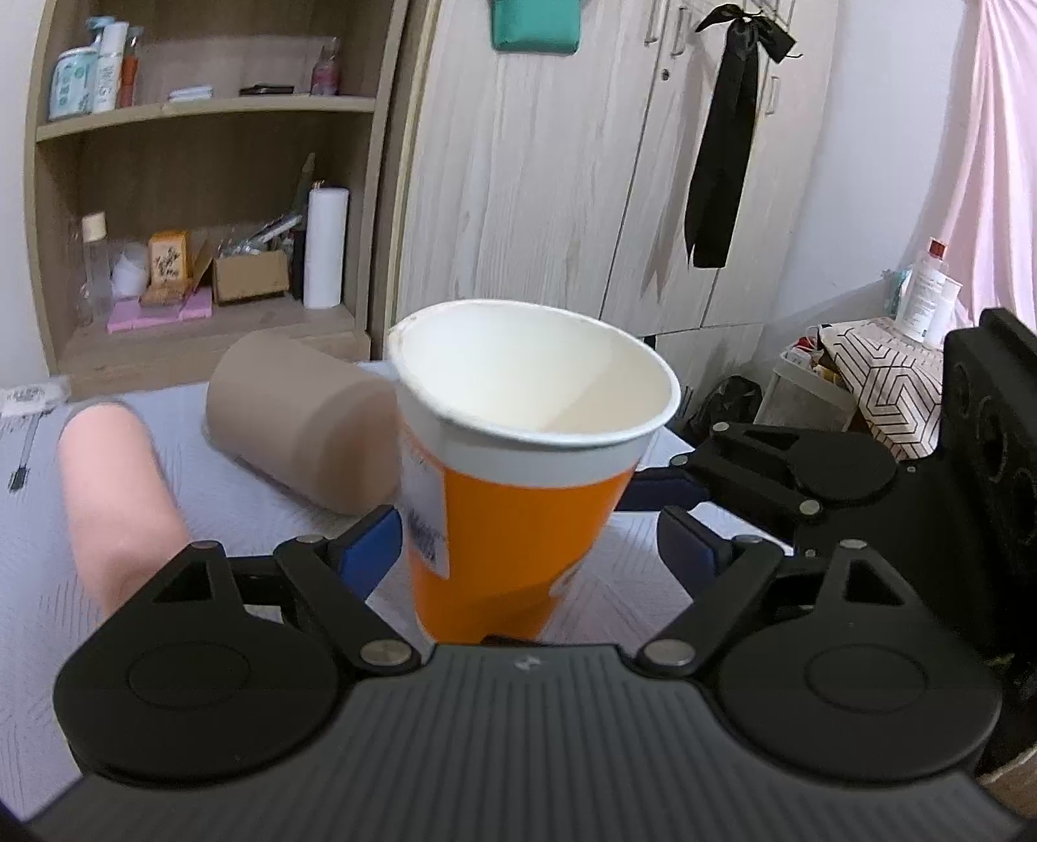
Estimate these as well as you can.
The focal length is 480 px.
Query: Edge to edge, how wide is the orange paper cup in cm?
Result: about 6.6 cm
Query: Could you estimate how far the orange paper cup is from the camera in cm?
Result: about 17.1 cm
Query: In the real world, how long is the orange paper cup in cm?
Result: about 10.6 cm
